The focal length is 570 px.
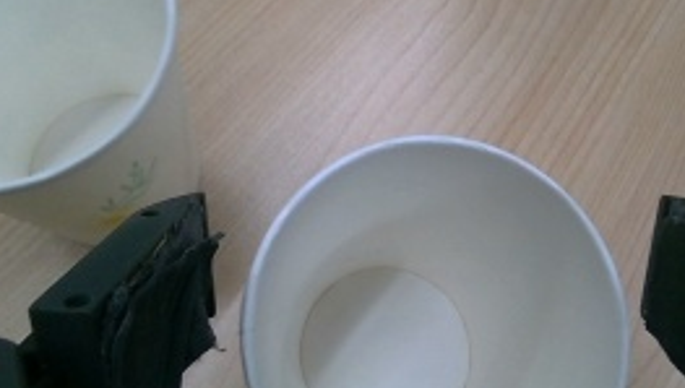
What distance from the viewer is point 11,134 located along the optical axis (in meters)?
0.179

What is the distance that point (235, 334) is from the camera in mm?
175

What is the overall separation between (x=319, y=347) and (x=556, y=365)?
0.087 meters

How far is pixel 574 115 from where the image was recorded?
0.208 m

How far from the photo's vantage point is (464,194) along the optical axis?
0.127 m

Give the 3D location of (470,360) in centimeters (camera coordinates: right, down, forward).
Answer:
(4.0, 5.2, 17.2)

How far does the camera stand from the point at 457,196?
0.132 m

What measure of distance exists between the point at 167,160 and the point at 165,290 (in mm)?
69

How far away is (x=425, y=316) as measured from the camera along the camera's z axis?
17.9cm

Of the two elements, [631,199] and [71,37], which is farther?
[631,199]

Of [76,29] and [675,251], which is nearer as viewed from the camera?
[675,251]

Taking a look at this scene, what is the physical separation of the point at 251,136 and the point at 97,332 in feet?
0.448

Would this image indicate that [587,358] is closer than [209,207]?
Yes

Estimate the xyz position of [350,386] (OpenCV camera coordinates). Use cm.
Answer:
(0.3, 5.9, 17.1)

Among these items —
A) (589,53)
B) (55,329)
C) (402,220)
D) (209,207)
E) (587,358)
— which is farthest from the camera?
(589,53)

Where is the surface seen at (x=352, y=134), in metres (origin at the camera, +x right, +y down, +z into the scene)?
(0.004, -0.021, 0.201)

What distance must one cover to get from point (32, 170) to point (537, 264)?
0.162 metres

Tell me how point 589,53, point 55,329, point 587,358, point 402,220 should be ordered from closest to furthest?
point 55,329 → point 587,358 → point 402,220 → point 589,53

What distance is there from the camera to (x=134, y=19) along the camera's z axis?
158 mm

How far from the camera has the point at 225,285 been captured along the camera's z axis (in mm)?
180

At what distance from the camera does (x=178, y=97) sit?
13.2 centimetres

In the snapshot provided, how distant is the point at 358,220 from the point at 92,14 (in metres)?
0.094
